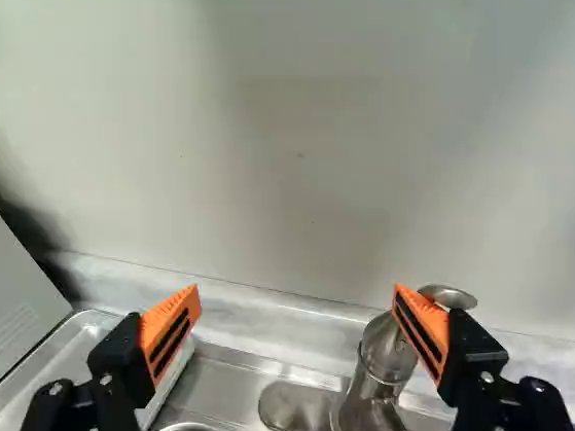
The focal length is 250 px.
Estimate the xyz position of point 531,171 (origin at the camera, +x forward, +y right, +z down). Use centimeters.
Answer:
(19.3, 19.9, -3.6)

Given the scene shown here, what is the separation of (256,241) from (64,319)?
356 mm

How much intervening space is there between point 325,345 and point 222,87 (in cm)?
33.9

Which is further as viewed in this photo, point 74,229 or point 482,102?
point 74,229

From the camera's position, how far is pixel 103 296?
0.418m

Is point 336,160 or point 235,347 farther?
point 235,347

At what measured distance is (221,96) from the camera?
230mm

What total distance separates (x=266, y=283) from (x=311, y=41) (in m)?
0.280

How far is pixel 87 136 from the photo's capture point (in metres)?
0.291

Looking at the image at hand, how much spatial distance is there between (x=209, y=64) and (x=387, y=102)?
15.2cm

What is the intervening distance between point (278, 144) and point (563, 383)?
0.441 metres

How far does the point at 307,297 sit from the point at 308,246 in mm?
91

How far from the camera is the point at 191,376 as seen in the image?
333 millimetres

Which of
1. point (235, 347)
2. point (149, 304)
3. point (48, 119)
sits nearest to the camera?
point (48, 119)

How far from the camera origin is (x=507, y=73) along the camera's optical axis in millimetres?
168

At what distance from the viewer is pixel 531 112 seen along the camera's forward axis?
17.5 centimetres

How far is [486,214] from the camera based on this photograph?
220 millimetres

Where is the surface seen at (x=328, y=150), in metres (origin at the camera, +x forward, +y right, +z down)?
(0.230, 0.038, -0.060)

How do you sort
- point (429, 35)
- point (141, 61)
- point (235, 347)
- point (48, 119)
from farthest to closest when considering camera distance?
point (235, 347) → point (48, 119) → point (141, 61) → point (429, 35)

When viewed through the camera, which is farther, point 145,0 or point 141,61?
point 141,61

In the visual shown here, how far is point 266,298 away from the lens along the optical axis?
34.3 centimetres

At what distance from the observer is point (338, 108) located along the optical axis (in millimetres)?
210

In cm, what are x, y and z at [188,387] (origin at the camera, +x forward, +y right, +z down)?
(32.1, -13.7, 23.7)
